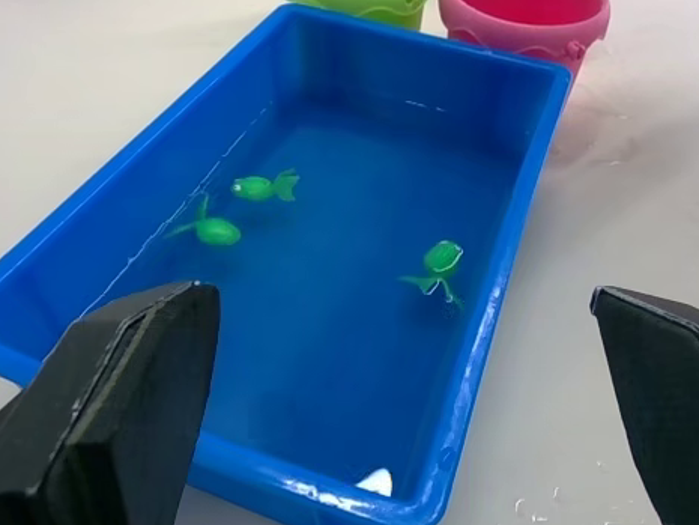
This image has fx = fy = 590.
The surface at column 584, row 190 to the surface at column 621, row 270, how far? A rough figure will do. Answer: 72 millimetres
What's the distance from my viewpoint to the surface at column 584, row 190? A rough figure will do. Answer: 383 millimetres
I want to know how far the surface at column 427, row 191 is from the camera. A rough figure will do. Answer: 358 millimetres
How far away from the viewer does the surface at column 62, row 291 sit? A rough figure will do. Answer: 260 millimetres
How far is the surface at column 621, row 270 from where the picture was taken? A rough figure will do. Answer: 333 millimetres
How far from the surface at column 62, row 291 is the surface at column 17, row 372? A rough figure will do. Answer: 63 millimetres
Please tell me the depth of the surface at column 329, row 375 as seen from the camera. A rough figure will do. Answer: 266 millimetres
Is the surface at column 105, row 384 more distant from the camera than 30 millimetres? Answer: Yes
